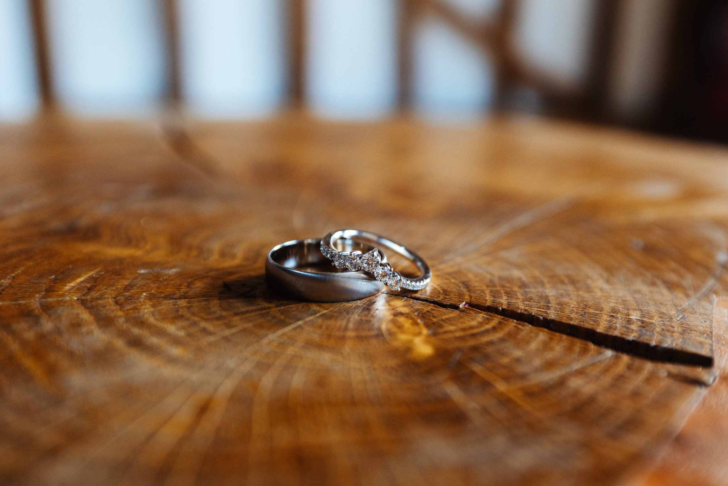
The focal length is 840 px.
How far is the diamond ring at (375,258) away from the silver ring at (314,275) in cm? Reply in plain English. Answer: distance from the diamond ring at (375,258) to the silver ring at (314,275) is roughly 1.2 cm
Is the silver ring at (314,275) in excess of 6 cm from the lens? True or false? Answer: True
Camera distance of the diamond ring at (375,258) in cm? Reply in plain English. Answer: The camera is separated from the diamond ring at (375,258) by 15.1 cm.
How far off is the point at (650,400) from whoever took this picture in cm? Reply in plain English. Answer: The z-distance from the camera to the point at (650,400) is 12.4 cm.
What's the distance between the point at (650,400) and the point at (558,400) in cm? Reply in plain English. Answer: The distance separating the point at (650,400) and the point at (558,400) is roughly 1.4 cm.
